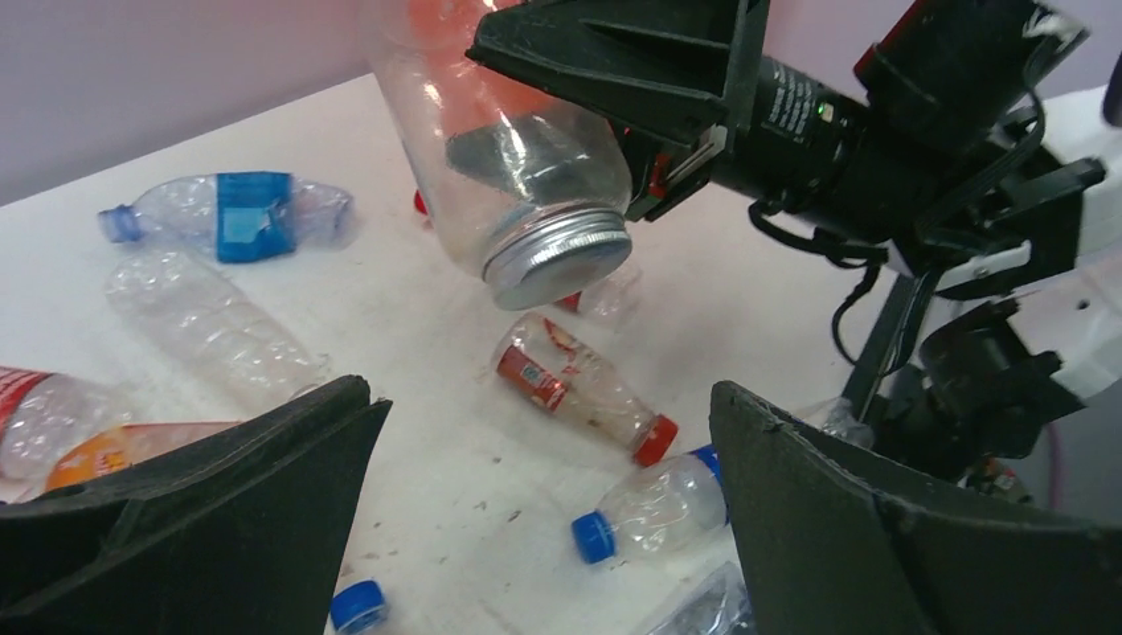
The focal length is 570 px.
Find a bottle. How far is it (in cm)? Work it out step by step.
Location: (551, 367)
Edges: (505, 335), (665, 449)
Apparent span = √((665 - 505)² + (449 - 335)²) = 196 px
True span ≈ 15.0 cm
Distance from the camera = focal length × true span / apparent span = 570 × 15.0 / 196 = 43.6 cm
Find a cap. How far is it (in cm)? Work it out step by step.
Location: (594, 536)
Edges: (584, 515), (603, 558)
Apparent span = √((603 - 584)² + (558 - 515)²) = 47 px
True span ≈ 2.9 cm
Distance from the camera = focal length × true span / apparent span = 570 × 2.9 / 47 = 35.2 cm
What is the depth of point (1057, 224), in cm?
25.5
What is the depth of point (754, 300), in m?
0.588
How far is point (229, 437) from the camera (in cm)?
9.9
